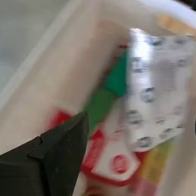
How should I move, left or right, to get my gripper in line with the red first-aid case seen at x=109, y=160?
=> left
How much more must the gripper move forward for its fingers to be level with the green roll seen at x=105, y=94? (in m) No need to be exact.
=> 0.21 m
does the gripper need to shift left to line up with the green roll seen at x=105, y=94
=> yep
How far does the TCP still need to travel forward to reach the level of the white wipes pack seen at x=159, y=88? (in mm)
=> 183 mm
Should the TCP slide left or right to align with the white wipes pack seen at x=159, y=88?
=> right
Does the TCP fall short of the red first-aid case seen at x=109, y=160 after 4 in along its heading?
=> yep
